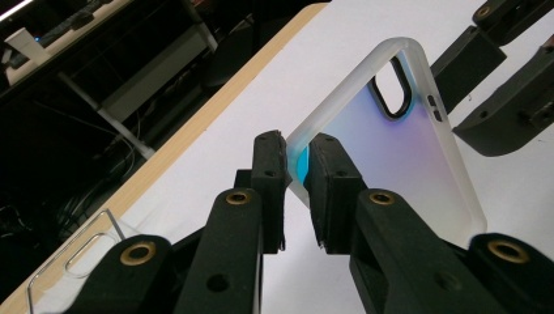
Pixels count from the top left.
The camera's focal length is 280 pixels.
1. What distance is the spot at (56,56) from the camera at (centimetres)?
Maybe 83.9 centimetres.
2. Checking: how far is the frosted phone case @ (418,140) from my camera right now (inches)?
The camera is 5.0 inches from the frosted phone case @ (418,140).
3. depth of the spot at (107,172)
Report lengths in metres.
Somewhere near 1.604 metres.
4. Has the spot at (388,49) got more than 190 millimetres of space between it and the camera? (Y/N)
N
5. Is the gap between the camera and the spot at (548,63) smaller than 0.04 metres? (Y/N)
N
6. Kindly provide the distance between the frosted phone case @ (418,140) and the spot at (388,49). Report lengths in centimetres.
approx 4.8 centimetres
